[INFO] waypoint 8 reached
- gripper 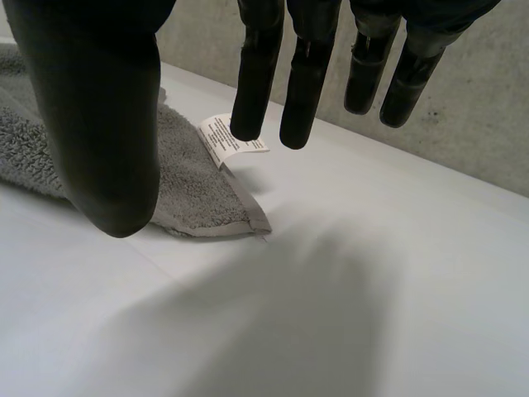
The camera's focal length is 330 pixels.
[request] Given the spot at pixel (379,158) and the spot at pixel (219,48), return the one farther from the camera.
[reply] Of the spot at pixel (379,158) and the spot at pixel (219,48), the one farther from the camera is the spot at pixel (219,48).
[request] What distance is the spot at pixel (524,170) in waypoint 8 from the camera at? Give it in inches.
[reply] The spot at pixel (524,170) in waypoint 8 has a depth from the camera of 20.0 inches.
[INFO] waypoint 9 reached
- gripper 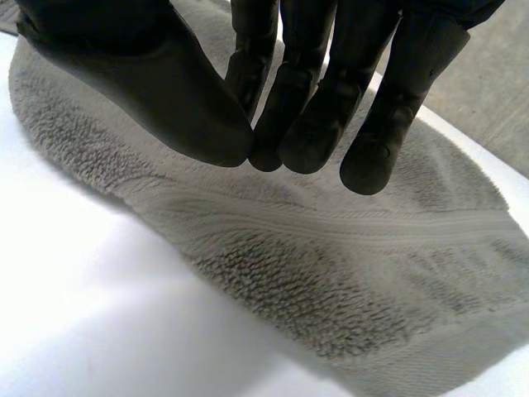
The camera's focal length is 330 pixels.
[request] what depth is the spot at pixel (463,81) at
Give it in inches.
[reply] The depth of the spot at pixel (463,81) is 22.8 inches.
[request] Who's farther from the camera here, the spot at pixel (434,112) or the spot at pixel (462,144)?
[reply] Depth comparison of the spot at pixel (434,112) and the spot at pixel (462,144): the farther is the spot at pixel (434,112).
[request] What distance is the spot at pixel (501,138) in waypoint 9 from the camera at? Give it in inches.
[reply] Relative to the camera, the spot at pixel (501,138) in waypoint 9 sits at a depth of 21.5 inches.
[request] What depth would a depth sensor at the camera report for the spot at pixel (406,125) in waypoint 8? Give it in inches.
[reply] Measured from the camera, the spot at pixel (406,125) in waypoint 8 is 23.0 inches away.
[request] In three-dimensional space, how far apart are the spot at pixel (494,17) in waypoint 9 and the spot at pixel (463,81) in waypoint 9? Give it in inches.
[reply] Between the spot at pixel (494,17) in waypoint 9 and the spot at pixel (463,81) in waypoint 9, the distance is 4.0 inches.
